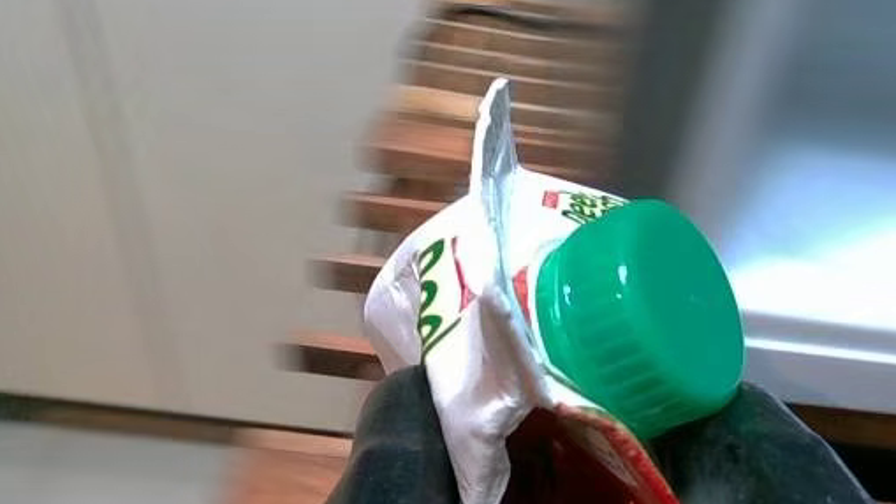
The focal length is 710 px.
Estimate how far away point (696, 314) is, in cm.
8.0
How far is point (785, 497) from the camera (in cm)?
6.8
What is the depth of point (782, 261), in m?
0.21
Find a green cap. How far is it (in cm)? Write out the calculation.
Location: (634, 295)
Endpoints: (600, 219), (678, 423)
Span in pixels = sqrt((678 - 600)^2 + (423 - 219)^2) = 218 px
Real span ≈ 2.4 cm
Distance from the camera = focal length * real span / span in pixels = 710 * 2.4 / 218 = 7.8 cm
